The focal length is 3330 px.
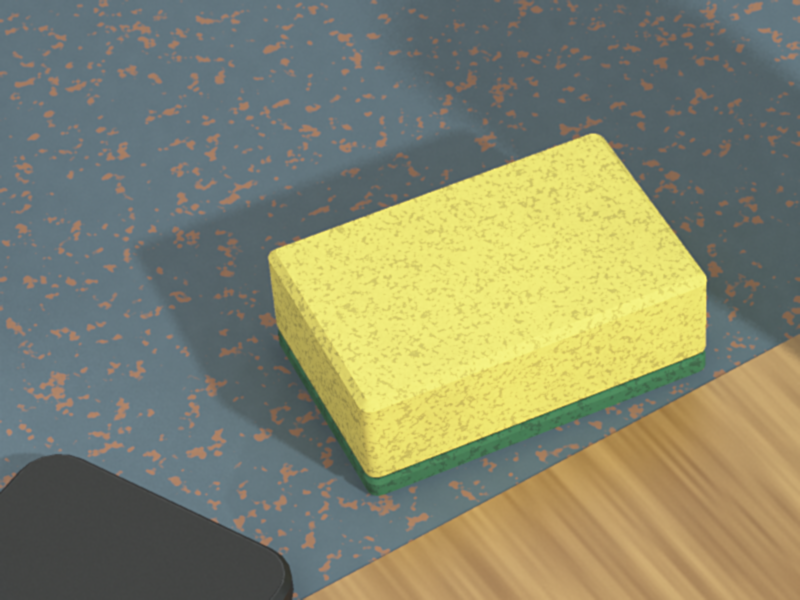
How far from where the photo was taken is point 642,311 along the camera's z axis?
0.800m

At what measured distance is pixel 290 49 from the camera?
91.7 cm

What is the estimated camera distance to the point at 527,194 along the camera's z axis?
82.6 cm

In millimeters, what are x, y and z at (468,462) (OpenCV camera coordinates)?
(17, 40, 812)

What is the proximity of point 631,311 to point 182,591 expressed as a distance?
126 millimetres

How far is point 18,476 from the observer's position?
0.805 meters

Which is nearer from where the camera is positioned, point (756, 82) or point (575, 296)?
point (575, 296)

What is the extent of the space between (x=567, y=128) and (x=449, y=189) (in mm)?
71

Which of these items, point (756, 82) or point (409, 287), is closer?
point (409, 287)

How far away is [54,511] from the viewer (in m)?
0.797

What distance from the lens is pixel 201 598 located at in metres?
0.776

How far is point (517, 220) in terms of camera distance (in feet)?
2.690

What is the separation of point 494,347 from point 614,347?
0.032 meters

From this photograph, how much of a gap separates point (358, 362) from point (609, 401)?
0.068m

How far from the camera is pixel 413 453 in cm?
79.9

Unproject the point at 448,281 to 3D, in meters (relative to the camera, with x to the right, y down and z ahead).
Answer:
(0.012, -0.004, 0.807)

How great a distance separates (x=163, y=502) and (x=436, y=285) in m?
0.084

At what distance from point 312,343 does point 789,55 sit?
178 mm

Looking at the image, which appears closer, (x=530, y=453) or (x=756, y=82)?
(x=530, y=453)

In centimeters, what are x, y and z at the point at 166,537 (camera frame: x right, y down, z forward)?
(-5.5, 5.6, 78.9)

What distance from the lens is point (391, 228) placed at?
2.692ft
